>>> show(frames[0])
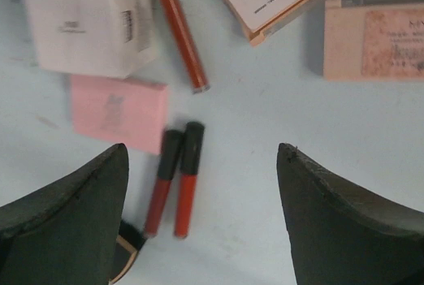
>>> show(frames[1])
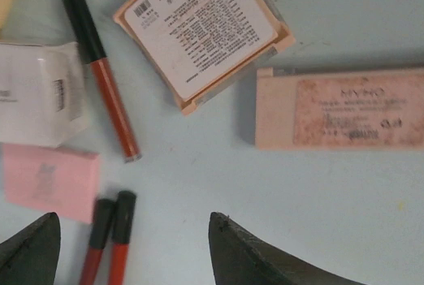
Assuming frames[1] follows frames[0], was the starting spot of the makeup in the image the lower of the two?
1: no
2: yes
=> 1: no
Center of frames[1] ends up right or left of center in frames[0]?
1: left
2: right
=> 2: right
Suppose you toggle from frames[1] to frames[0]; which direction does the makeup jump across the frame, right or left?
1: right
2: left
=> 1: right
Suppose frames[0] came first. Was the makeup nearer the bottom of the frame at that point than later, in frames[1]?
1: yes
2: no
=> 2: no
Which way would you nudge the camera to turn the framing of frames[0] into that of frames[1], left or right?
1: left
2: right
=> 2: right
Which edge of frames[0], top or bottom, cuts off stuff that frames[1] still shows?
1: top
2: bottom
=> 1: top
